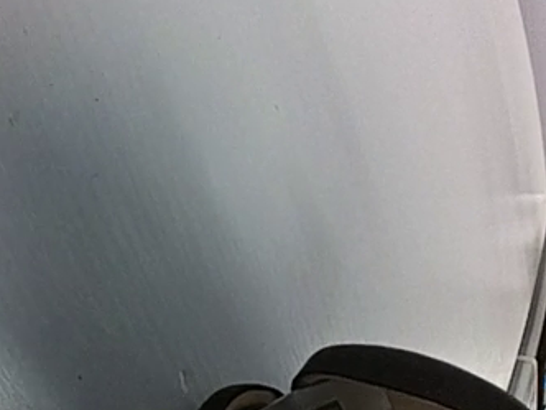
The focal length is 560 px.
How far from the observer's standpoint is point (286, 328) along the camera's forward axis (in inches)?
5.90

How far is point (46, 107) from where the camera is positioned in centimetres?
9.1

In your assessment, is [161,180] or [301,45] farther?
[301,45]

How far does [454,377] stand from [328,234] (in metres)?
0.08

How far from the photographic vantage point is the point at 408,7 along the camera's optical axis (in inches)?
9.71

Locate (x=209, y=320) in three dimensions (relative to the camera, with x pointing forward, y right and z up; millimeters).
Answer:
(124, -14, -26)

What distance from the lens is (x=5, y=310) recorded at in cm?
8.2

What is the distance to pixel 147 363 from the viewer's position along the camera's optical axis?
4.24 inches

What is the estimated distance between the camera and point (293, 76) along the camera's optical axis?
6.20 inches

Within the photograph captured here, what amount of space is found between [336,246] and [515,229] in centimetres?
32.1

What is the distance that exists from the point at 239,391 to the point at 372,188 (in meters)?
0.10

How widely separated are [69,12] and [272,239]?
76 mm

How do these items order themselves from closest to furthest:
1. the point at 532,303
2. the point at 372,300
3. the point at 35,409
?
the point at 35,409 → the point at 372,300 → the point at 532,303

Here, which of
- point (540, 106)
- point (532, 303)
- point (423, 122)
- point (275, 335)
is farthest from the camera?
point (540, 106)

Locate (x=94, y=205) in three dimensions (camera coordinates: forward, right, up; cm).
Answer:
(9.9, -3.2, 0.0)

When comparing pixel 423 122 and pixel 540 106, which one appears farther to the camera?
pixel 540 106

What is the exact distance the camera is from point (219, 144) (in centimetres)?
12.9

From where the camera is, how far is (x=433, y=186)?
0.837 ft

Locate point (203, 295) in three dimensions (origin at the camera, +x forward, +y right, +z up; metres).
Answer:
(0.122, -0.015, -0.020)

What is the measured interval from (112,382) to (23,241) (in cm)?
3.3

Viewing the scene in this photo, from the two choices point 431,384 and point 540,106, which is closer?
point 431,384

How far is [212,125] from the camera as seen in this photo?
128mm
